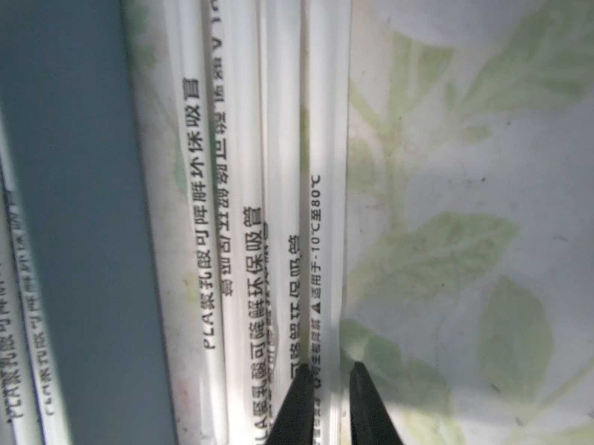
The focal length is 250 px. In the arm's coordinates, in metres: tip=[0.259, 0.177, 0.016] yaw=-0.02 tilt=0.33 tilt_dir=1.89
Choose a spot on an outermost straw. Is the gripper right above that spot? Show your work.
Outermost straw: at (328, 231)
Where the gripper would land: (324, 367)
Gap right in the image ≈ 0.001 m
Gap up in the image ≈ 0.050 m
Image right, in the arm's axes = (cos(yaw), sin(yaw)) = (cos(-0.02), sin(-0.02)) = (1.000, -0.020)
Image up, in the arm's axes = (-sin(yaw), cos(yaw)) = (0.020, 1.000)
Move = gap right * image right + gap up * image up = 0.001 * (1.000, -0.020) + 0.050 * (0.020, 1.000) = (0.002, 0.050) m
New position = tip + move = (0.259, 0.177) + (0.002, 0.050) = (0.261, 0.227) m
Length of the move = sqrt(0.002^2 + 0.050^2) = 0.050 m
Lined up (within 0.02 m)? 0.050 >= 0.02, so no
